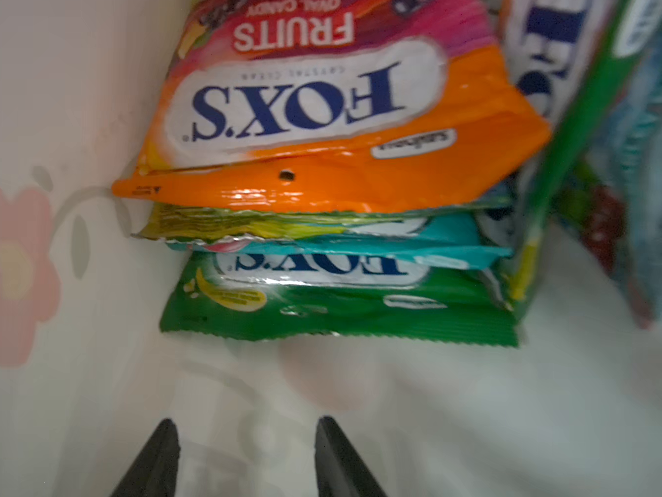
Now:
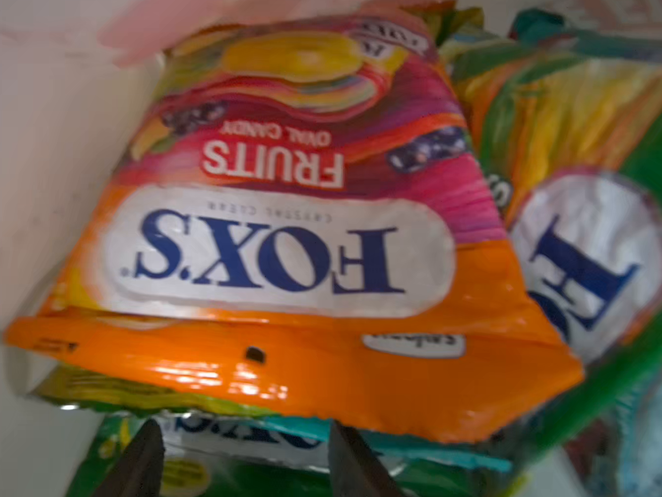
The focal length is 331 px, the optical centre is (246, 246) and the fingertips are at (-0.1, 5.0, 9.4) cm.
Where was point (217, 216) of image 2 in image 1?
[249, 85]
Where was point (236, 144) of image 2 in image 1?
[260, 22]
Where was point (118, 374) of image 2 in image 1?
[191, 206]
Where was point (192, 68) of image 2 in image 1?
out of view
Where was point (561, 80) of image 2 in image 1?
out of view
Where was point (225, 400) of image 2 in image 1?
[268, 215]
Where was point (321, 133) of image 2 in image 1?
out of view
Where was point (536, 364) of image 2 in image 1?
[511, 133]
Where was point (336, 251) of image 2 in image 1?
[349, 93]
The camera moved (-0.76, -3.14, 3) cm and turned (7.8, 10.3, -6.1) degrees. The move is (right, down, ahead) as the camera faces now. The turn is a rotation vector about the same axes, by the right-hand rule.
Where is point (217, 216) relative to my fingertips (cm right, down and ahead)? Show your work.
Same point in image 1: (249, 85)
Lens distortion: small, but non-square pixels can throw off triangulation
Depth by eye ≈ 9.8 cm
Right of the camera = (x - centre x) * depth / focal length = (217 - 246) * 9.8 / 331 = -0.9 cm
Down from the camera = (y - centre y) * depth / focal length = (216 - 246) * 9.8 / 331 = -0.9 cm
Offset = (right, down, depth) - fingertips = (-0.9, -0.9, 9.8) - (-0.1, 5.0, 9.4) = (-0.8, -5.9, 0.4) cm
Would the fingertips close on that exact spot? no
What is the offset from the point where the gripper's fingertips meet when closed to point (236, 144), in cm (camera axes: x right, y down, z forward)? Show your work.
Same point in image 1: (260, 22)
Lens distortion: small, but non-square pixels can throw off triangulation
Depth by eye ≈ 10.6 cm
Right of the camera ≈ -0.3 cm
Down from the camera ≈ -3.1 cm
Offset = (right, down, depth) - fingertips = (-0.3, -3.1, 10.6) - (-0.1, 5.0, 9.4) = (-0.2, -8.1, 1.2) cm
Would the fingertips close on that exact spot? no
